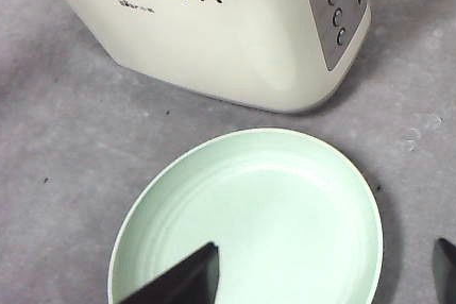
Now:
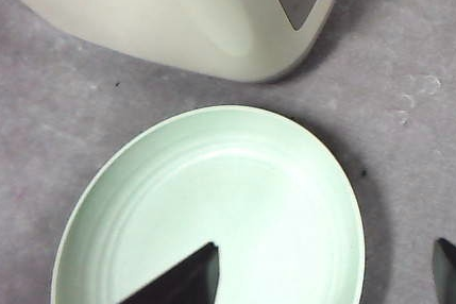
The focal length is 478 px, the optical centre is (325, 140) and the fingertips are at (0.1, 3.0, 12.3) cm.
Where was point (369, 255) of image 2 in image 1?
[384, 251]
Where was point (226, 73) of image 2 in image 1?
[267, 104]
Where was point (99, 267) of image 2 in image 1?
[148, 258]
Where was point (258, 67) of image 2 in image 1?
[295, 99]
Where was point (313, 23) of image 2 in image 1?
[341, 67]
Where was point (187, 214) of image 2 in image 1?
[227, 217]
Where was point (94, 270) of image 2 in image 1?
[144, 261]
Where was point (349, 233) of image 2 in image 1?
[368, 231]
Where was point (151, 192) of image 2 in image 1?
[197, 199]
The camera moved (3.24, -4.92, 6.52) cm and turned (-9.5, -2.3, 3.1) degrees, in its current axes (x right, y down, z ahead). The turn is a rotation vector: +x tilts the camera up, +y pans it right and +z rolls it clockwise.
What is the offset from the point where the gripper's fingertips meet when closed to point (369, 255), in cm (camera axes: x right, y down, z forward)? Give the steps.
Match in image 1: (384, 251)
Lens distortion: small
With the camera's turn undone = (384, 251) rotated by (9.5, 2.3, -3.1) degrees = (406, 167)
Disparity in y = 167 - 255 = -88 px
Pixels from centre = 167 - 140 = 27 px
Depth = (focal length · move down - pixels from centre · move ahead) / disparity = (478 · (-4.92) - 27 · 6.52) / (-88) = (-2351.76 - 176.04) / (-88) = -2527.8 / (-88) = 28.7 cm
Right of the camera = (x - centre x) · depth / focal length = (369 - 325) · 28.7 / 478 = 2.6 cm
Down from the camera = (y - centre y) · depth / focal length = (255 - 140) · 28.7 / 478 = 6.9 cm
Offset = (right, down, depth) - fingertips = (2.6, 6.9, 28.7) - (0.1, 3.0, 12.3) = (2.5, 3.9, 16.4) cm
Between the fingers? no
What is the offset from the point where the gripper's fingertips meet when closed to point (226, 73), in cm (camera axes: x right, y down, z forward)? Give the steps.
Match in image 1: (267, 104)
Lens distortion: small
With the camera's turn undone = (267, 104) rotated by (9.5, 2.3, -3.1) degrees = (281, 26)
Disparity in x = 281 - 226 = 55 px
Pixels from centre = 281 - 325 = -44 px
Depth = (focal length · move right - pixels from centre · move ahead) / disparity = (478 · 3.24 - (-44) · 6.52) / 55 = (1548.72 - (-286.88)) / 55 = 1835.6 / 55 = 33.4 cm
Right of the camera = (x - centre x) · depth / focal length = (226 - 325) · 33.4 / 478 = -6.9 cm
Down from the camera = (y - centre y) · depth / focal length = (73 - 140) · 33.4 / 478 = -4.7 cm
Offset = (right, down, depth) - fingertips = (-6.9, -4.7, 33.4) - (0.1, 3.0, 12.3) = (-7.0, -7.7, 21.1) cm
Between the fingers? no
